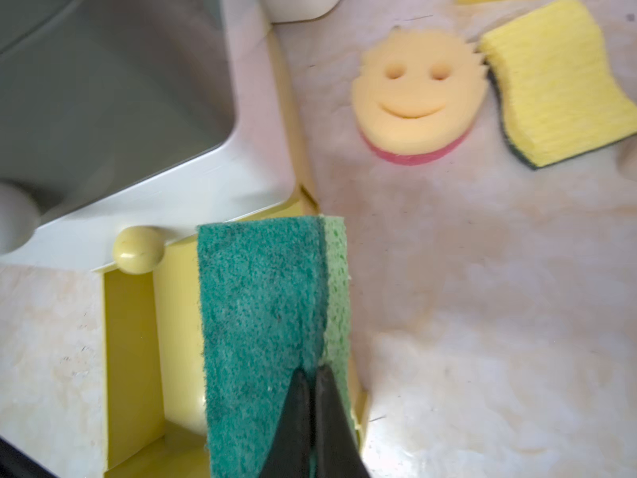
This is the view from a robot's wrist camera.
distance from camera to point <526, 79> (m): 0.21
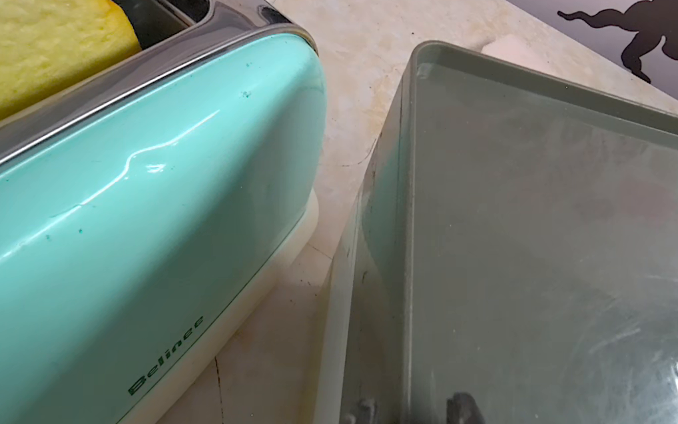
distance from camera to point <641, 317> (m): 0.13
